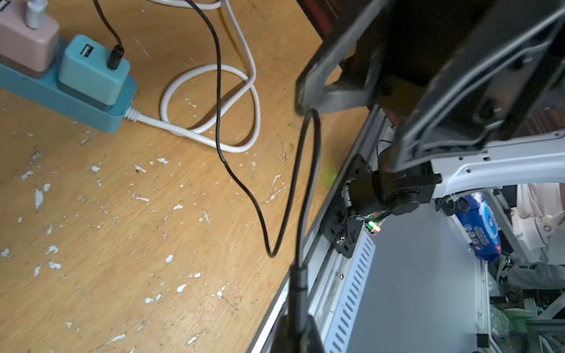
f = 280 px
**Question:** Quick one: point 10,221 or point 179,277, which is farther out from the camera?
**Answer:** point 179,277

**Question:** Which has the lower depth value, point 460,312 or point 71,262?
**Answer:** point 71,262

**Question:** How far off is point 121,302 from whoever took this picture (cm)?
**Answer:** 24.6

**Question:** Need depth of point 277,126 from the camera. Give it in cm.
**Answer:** 44.3

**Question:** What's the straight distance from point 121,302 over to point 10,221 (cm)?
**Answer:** 9.9

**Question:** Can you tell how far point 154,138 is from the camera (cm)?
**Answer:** 30.7

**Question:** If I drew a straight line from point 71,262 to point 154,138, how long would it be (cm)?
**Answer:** 13.1

